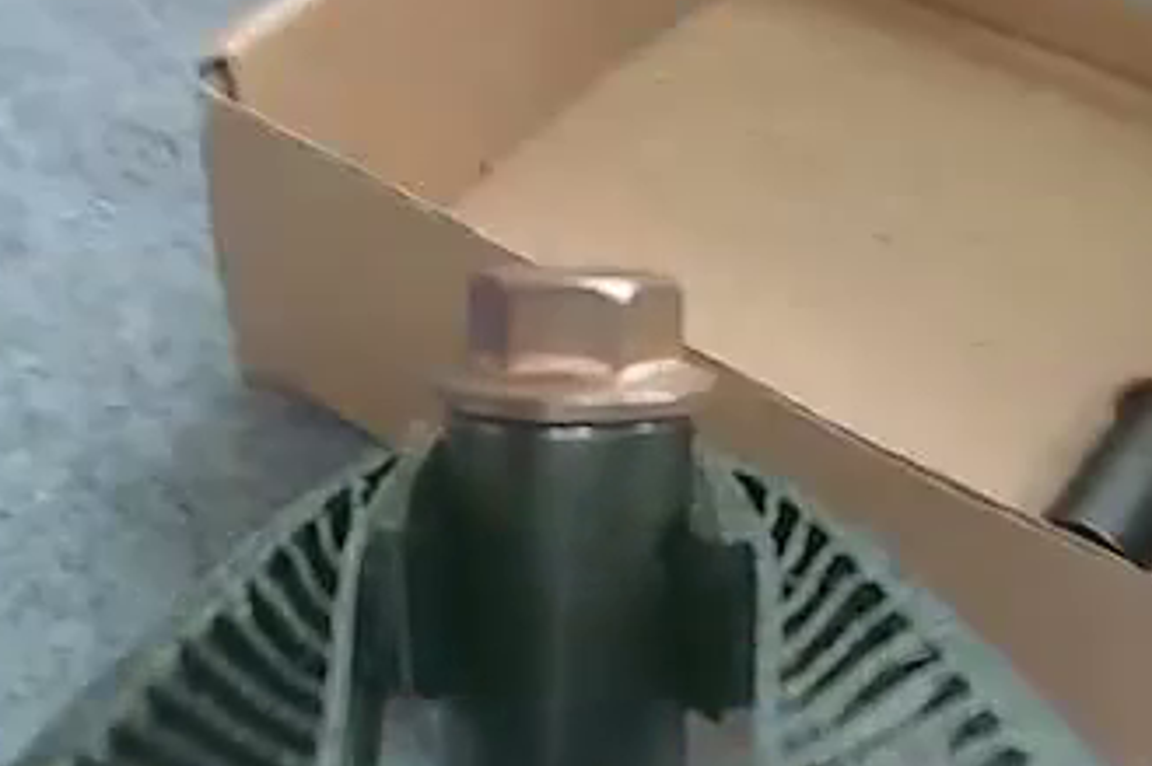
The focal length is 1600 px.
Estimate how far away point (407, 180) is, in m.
0.283
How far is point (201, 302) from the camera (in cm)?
28.7
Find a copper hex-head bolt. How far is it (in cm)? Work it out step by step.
Location: (565, 344)
Opposite edges: (467, 344), (681, 344)
Apparent span = 681 − 467 = 214 px
Real span ≈ 1.6 cm
Depth = focal length × real span / apparent span = 1600 × 1.6 / 214 = 12.0 cm
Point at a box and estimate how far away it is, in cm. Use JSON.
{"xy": [999, 89], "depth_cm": 35.0}
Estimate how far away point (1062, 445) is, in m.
0.269
